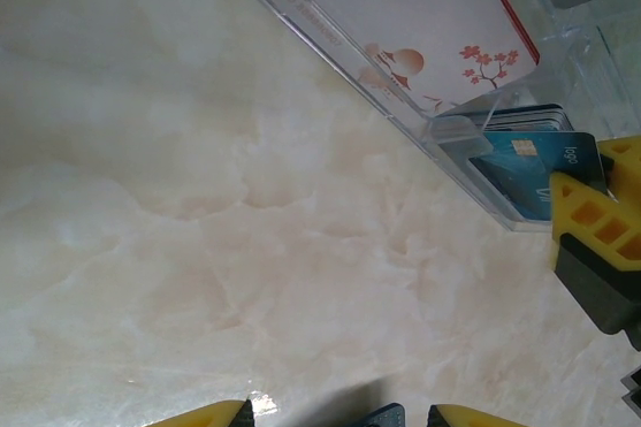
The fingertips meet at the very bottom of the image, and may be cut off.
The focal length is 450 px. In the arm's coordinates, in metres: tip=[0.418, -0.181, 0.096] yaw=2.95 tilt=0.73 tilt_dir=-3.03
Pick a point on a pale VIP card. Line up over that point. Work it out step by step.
Pale VIP card: pixel (445, 39)
Spot straight below the gripper: (188, 314)
Gap right in the image ≈ 0.080 m
Gap up in the image ≈ 0.090 m
Image right, in the arm's axes = (cos(yaw), sin(yaw)) = (cos(2.95), sin(2.95)) = (-0.982, 0.190)
Image up, in the arm's axes = (-sin(yaw), cos(yaw)) = (-0.190, -0.982)
Move = gap right · image right + gap up · image up = 0.080 · (-0.982, 0.190) + 0.090 · (-0.190, -0.982) = (-0.096, -0.073) m
New position = tip + move = (0.418, -0.181) + (-0.096, -0.073) = (0.322, -0.254) m
Distance to move = √((-0.096)² + (-0.073)²) = 0.121 m
Lined up before the move (within 0.02 m)? 0.121 ≥ 0.02, so no
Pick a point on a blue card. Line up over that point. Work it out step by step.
Blue card: pixel (523, 160)
Spot straight below the gripper: (188, 314)
Gap right in the image ≈ 0.128 m
Gap up in the image ≈ 0.049 m
Image right, in the arm's axes = (cos(yaw), sin(yaw)) = (cos(2.95), sin(2.95)) = (-0.982, 0.190)
Image up, in the arm's axes = (-sin(yaw), cos(yaw)) = (-0.190, -0.982)
Move = gap right · image right + gap up · image up = 0.128 · (-0.982, 0.190) + 0.049 · (-0.190, -0.982) = (-0.135, -0.024) m
New position = tip + move = (0.418, -0.181) + (-0.135, -0.024) = (0.283, -0.205) m
Distance to move = √((-0.135)² + (-0.024)²) = 0.137 m
Lined up before the move (within 0.02 m)? 0.137 ≥ 0.02, so no
